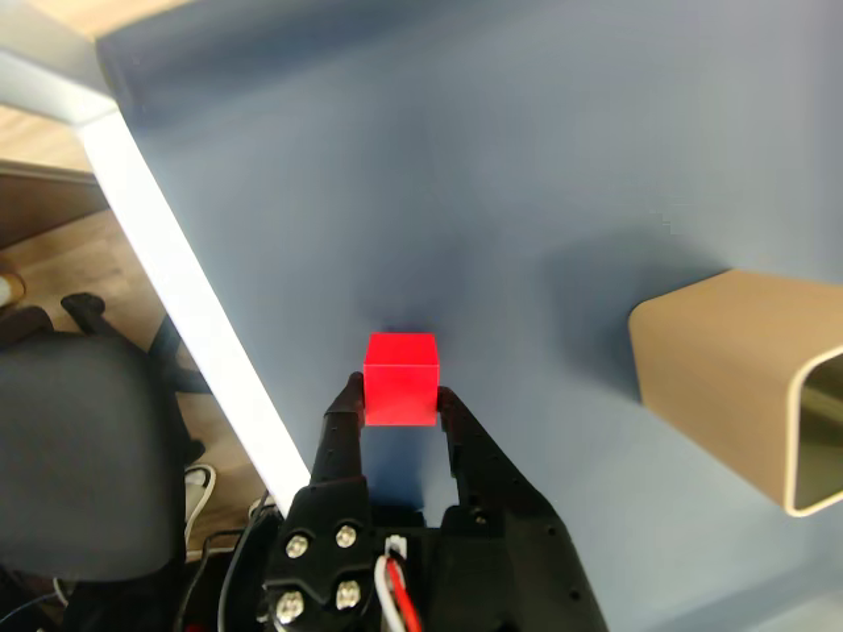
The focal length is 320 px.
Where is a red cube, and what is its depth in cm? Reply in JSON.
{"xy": [399, 379], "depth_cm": 13.8}
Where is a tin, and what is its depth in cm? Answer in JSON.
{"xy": [738, 382], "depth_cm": 12.9}
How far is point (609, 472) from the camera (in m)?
0.204
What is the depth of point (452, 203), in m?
0.175
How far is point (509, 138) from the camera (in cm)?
17.0
